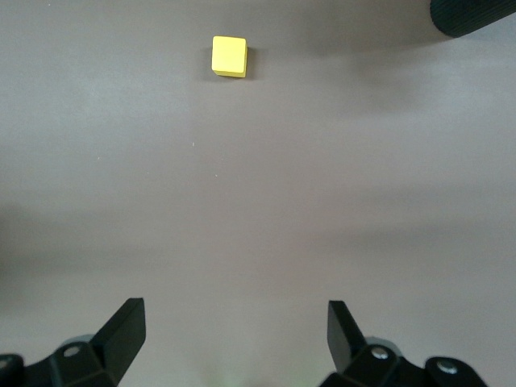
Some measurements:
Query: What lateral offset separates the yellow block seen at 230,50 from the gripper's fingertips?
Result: 3.1 centimetres to the left
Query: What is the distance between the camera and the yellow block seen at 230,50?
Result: 46.5 centimetres
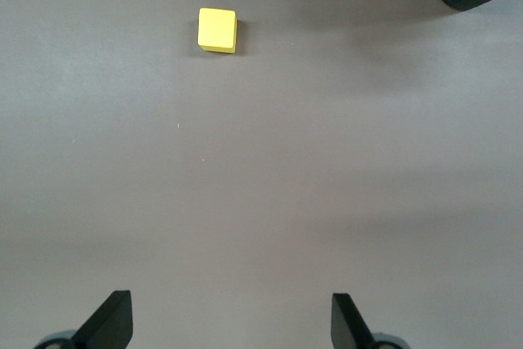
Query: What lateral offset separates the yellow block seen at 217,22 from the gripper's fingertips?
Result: 4.2 centimetres to the left
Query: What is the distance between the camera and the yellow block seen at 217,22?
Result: 46.4 centimetres
